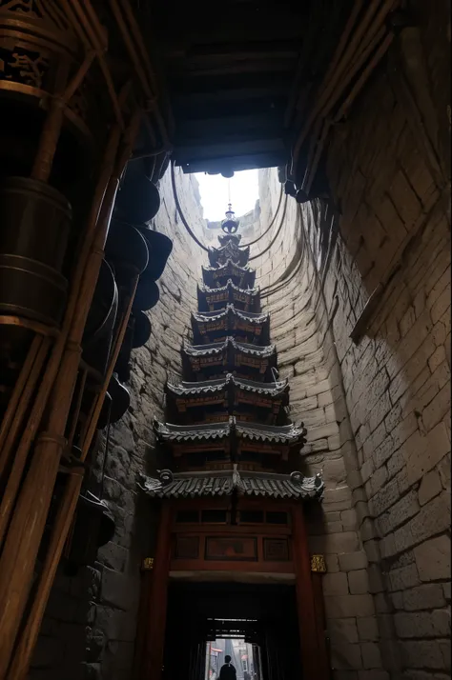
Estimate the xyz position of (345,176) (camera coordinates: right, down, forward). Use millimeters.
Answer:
(1343, -1836, 4672)

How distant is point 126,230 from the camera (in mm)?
4191

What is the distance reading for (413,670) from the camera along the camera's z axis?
3.64 meters

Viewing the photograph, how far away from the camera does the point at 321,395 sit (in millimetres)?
7004

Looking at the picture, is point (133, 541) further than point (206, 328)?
No

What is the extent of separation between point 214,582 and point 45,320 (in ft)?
14.4

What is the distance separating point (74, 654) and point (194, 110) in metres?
6.26

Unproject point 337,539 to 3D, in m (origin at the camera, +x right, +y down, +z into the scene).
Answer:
(1.44, 2.60, 5.41)

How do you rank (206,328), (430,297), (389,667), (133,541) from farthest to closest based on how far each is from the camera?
(206,328), (133,541), (389,667), (430,297)

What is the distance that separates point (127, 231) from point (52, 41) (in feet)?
5.41

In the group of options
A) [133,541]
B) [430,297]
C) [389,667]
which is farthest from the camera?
[133,541]

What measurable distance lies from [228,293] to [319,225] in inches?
144

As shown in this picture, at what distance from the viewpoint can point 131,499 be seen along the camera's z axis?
558cm

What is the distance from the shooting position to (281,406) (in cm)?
738

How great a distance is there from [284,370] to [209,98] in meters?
4.81

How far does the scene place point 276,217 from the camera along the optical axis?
38.2 ft

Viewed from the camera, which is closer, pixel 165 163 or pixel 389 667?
pixel 389 667

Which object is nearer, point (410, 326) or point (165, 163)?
point (410, 326)

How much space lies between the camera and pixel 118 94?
13.8ft

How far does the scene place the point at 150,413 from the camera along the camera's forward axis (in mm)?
6719

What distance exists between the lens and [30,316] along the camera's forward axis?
2637mm

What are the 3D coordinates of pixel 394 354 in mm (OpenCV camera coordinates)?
(1603, 141, 3965)

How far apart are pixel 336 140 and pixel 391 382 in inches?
111
